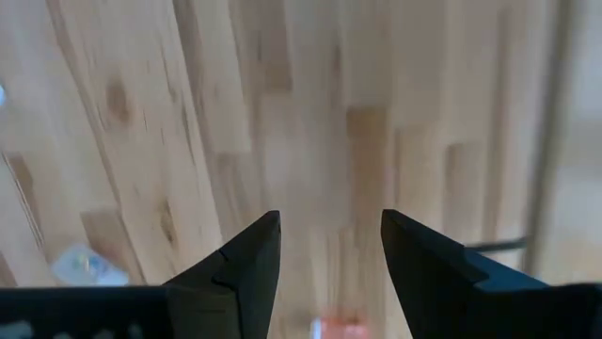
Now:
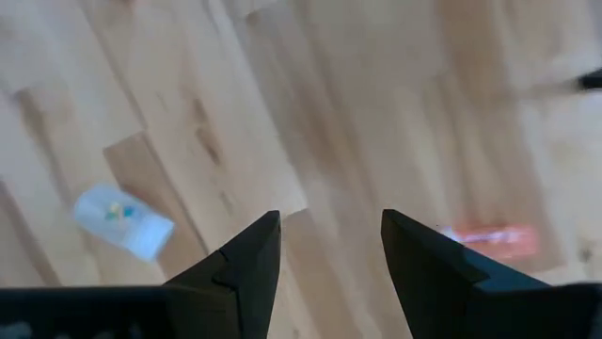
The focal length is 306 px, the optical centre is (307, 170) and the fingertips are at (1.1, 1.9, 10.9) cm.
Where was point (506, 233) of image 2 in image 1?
[356, 328]
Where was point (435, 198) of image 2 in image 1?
[319, 292]
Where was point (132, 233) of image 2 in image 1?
[95, 281]
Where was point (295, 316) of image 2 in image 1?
out of view
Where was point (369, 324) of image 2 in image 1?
out of view
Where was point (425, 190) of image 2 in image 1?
[314, 289]
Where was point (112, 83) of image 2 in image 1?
[99, 169]
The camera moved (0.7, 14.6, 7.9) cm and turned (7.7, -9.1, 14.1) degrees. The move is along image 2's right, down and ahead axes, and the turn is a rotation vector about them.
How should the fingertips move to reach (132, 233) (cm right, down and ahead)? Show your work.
Match in image 1: (95, 281)
Lens distortion: small
Corrected for the turn = (95, 281) rotated by (-7.7, 9.1, -14.1) degrees = (185, 361)
Parallax in y = 361 - 233 = 128 px
Pixels from centre = 361 - 170 = 191 px
Depth = (focal length × move down - pixels from centre × move ahead) / parallax = (306 × 14.6 - 191 × 7.9) / 128 = (4467.6 - 1508.9) / 128 = 2958.7 / 128 = 23.1 cm
Right of the camera ≈ -13.4 cm
Down from the camera ≈ 4.8 cm
From the fingertips = (right, down, depth) - fingertips = (-13.4, 4.8, 23.1) - (1.1, 1.9, 10.9) = (-14.5, 2.9, 12.2) cm
Would the fingertips close on that exact spot? no
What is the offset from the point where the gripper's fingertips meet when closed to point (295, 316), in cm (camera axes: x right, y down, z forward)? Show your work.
Match in image 1: out of view, so can't triangulate
Estimated depth ≈ 24.7 cm
Right of the camera = (x - centre x) × depth / focal length = (295 - 307) × 24.7 / 306 = -1.0 cm
Down from the camera = (y - centre y) × depth / focal length = (316 - 170) × 24.7 / 306 = 11.8 cm
From the fingertips = (right, down, depth) - fingertips = (-1.0, 11.8, 24.7) - (1.1, 1.9, 10.9) = (-2.1, 9.9, 13.8) cm
Would the fingertips close on that exact spot? no
